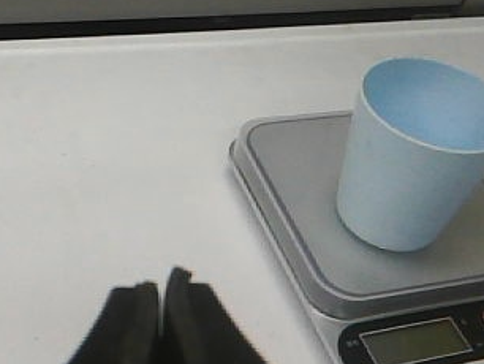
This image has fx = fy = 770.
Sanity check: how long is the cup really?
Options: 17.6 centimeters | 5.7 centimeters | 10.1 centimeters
10.1 centimeters
